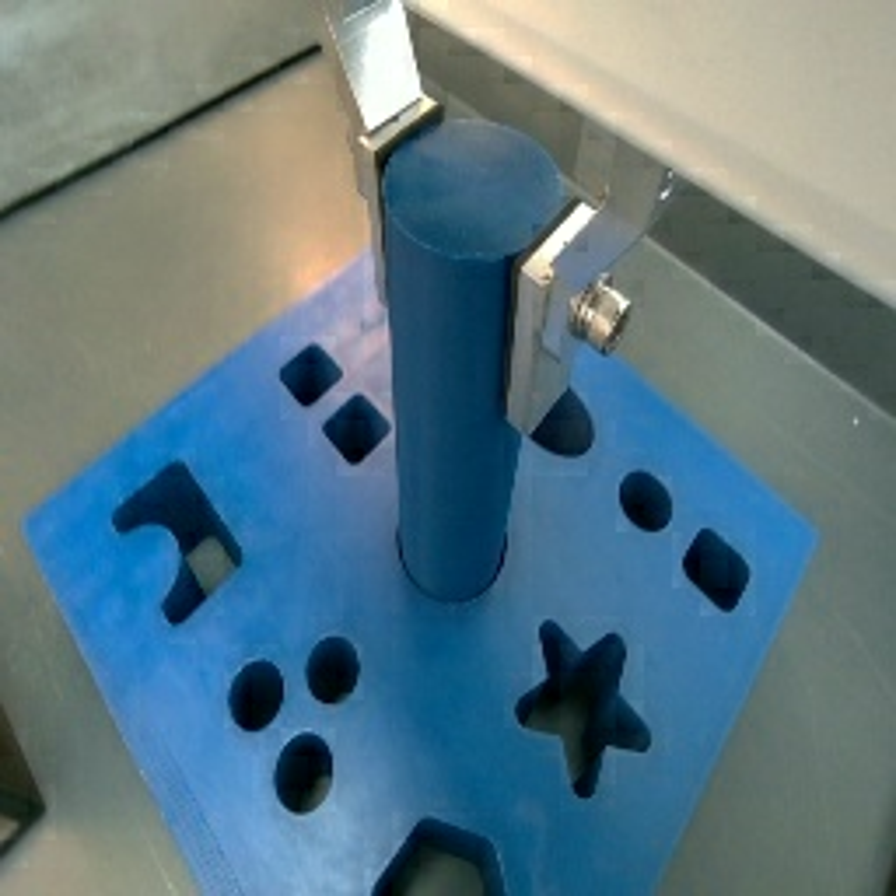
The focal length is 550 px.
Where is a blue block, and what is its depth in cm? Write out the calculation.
Pixel: (236, 589)
Endpoints: (83, 473), (712, 765)
Size in the image = sqrt((712 - 83)**2 + (765 - 473)**2) = 693 px
Physical size ~ 24.6 cm
Depth = focal length * physical size / size in the image = 550 * 24.6 / 693 = 19.5 cm
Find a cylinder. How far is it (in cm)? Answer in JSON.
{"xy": [463, 201], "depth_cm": 11.1}
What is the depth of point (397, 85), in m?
0.119
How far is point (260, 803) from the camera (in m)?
0.168
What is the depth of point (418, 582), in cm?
19.6
